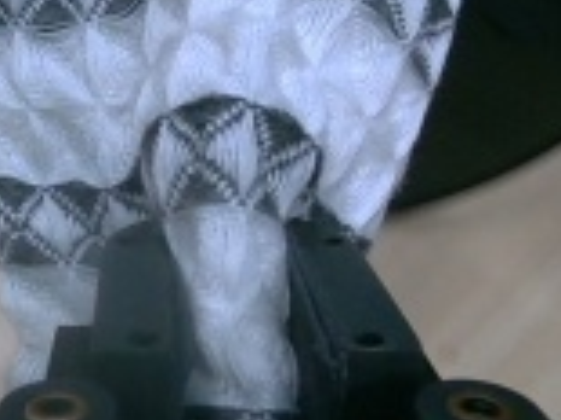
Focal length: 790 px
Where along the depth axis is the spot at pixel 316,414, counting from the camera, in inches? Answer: 3.3 inches.
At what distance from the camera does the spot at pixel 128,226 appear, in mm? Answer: 103 millimetres.
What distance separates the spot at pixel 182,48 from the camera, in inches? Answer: 3.7 inches.
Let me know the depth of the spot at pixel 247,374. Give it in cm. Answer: 8.8 centimetres.
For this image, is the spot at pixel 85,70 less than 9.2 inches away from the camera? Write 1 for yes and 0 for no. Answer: 1
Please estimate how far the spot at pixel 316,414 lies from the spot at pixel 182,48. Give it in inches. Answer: 1.8 inches.
